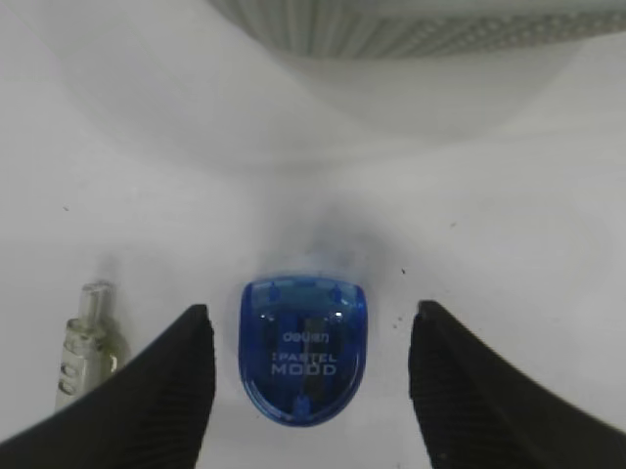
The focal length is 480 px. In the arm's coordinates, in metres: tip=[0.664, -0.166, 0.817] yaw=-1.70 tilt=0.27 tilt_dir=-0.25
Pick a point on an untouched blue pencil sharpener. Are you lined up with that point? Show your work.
Untouched blue pencil sharpener: at (302, 350)
Going straight down, the gripper lands at: (307, 296)
Offset right in the picture ≈ -0.001 m
Offset up in the picture ≈ -0.013 m
Picture right, in the arm's axes = (cos(yaw), sin(yaw)) = (cos(-1.70), sin(-1.70)) = (-0.129, -0.992)
Picture up, in the arm's axes = (-sin(yaw), cos(yaw)) = (0.992, -0.129)
Move = offset right × picture right + offset up × picture up = -0.001 × (-0.129, -0.992) + (-0.013) × (0.992, -0.129) = (-0.013, 0.003) m
Goal = tip + move = (0.664, -0.166) + (-0.013, 0.003) = (0.651, -0.163) m
Distance to move = √((-0.013)² + 0.003²) = 0.013 m
Lined up (within 0.02 m)? 0.013 < 0.02, so yes
